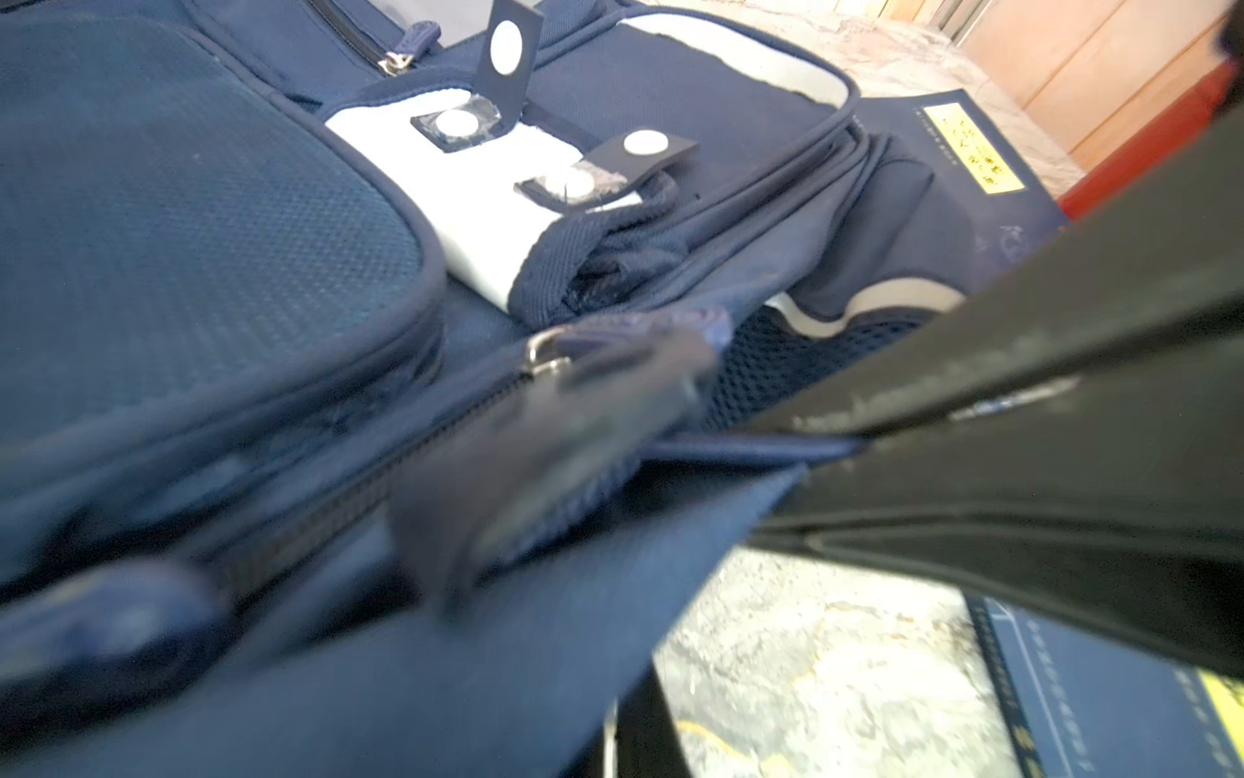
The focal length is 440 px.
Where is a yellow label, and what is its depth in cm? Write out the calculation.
Location: (978, 155)
Endpoints: (938, 105), (1007, 192)
Apparent size = sqrt((1007 - 938)^2 + (192 - 105)^2) = 111 px
Real size: about 9.0 cm
Depth = focal length * real size / apparent size = 440 * 9.0 / 111 = 35.7 cm
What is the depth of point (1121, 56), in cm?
42.4
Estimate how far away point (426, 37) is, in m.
0.183
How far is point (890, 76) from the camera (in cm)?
41.0
